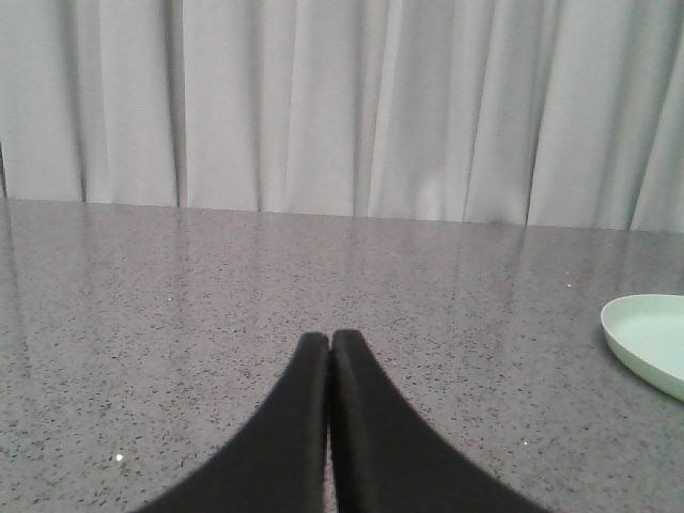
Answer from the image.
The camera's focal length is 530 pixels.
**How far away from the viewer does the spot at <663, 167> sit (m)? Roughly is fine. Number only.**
0.75

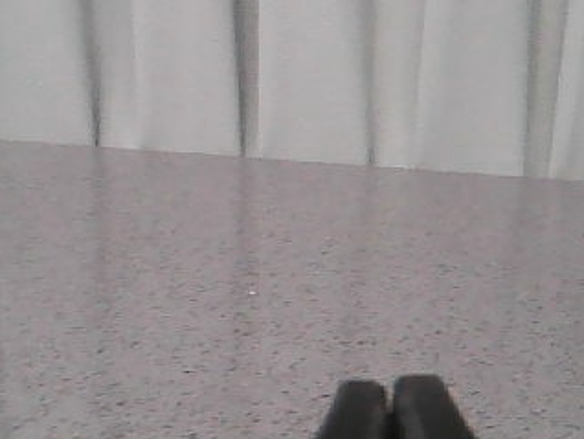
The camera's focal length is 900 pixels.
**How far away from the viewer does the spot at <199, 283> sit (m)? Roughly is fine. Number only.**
0.52

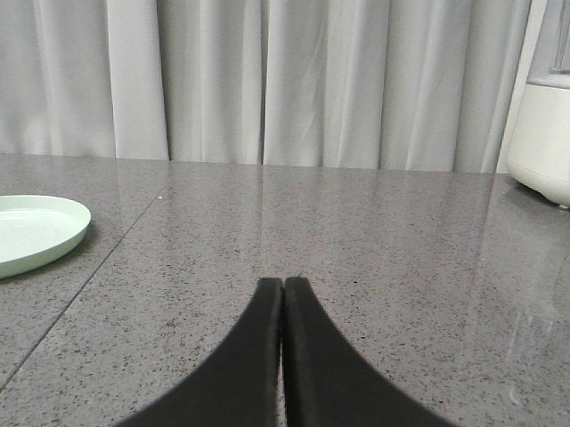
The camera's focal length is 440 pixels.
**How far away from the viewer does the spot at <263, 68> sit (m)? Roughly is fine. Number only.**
0.74

